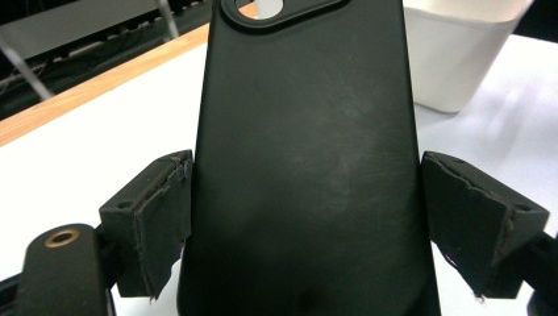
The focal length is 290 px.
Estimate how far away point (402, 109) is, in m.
0.087
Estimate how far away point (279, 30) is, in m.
0.093
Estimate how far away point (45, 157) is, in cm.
28.4
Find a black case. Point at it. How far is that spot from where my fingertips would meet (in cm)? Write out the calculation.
Where the fingertips would meet: at (305, 174), depth ≈ 11.2 cm
Black case: at (308, 244), depth ≈ 7.7 cm
Ahead = object depth - fingertip depth = 7.7 - 11.2 = -3.5 cm
Right of the fingertips ≈ -0.2 cm
Down from the fingertips ≈ 1.7 cm
Total distance = √(ahead² + right² + down²) = √((-3.5)² + (-0.2)² + 1.7²) = 3.9 cm
